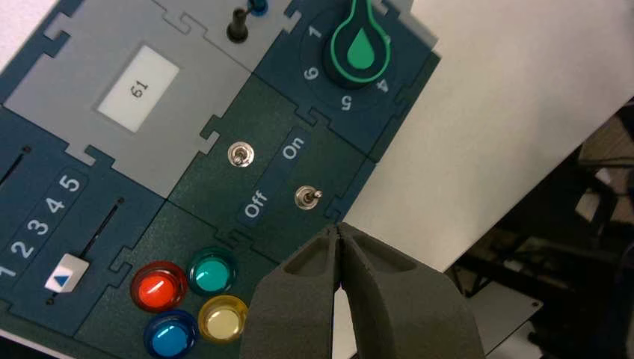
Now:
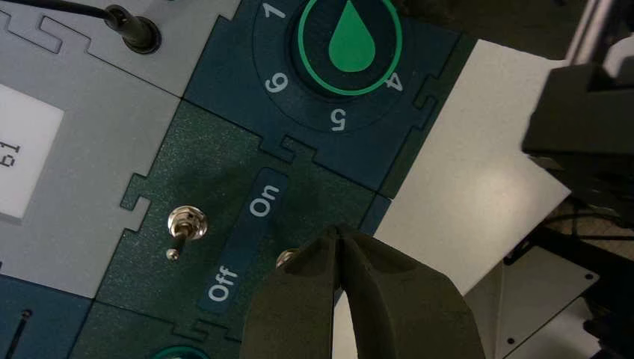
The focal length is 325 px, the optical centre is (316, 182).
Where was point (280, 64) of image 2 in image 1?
[314, 62]
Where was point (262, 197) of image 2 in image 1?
[292, 145]
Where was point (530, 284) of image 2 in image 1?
[487, 312]
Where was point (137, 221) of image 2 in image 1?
[208, 147]
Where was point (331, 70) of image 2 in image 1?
[347, 65]
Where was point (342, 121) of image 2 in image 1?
[348, 104]
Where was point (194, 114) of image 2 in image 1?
[257, 84]
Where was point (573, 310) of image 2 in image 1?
[521, 333]
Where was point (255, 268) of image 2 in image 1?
[280, 196]
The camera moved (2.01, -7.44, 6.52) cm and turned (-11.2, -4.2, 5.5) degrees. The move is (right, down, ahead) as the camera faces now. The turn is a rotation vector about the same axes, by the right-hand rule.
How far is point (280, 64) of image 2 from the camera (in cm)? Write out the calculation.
Same point in image 1: (314, 62)
Lens distortion: small
Corrected for the turn = (314, 62) rotated by (11.2, 4.2, -5.5) degrees = (323, -17)
Disparity in y = -17 - 64 = -81 px
Pixels from centre = -17 - 182 = -199 px
Depth = (focal length · move down - pixels from centre · move ahead) / disparity = (325 · (-7.44) - (-199) · 6.52) / (-81) = (-2418 - (-1297.48)) / (-81) = -1120.52 / (-81) = 13.8 cm
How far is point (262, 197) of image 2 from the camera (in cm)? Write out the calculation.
Same point in image 1: (292, 145)
Lens distortion: small
Corrected for the turn = (292, 145) rotated by (11.2, 4.2, -5.5) degrees = (309, 80)
Disparity in y = 80 - 197 = -117 px
Pixels from centre = 80 - 182 = -102 px
Depth = (focal length · move down - pixels from centre · move ahead) / disparity = (325 · (-7.44) - (-102) · 6.52) / (-117) = (-2418 - (-665.04)) / (-117) = -1752.96 / (-117) = 15.0 cm
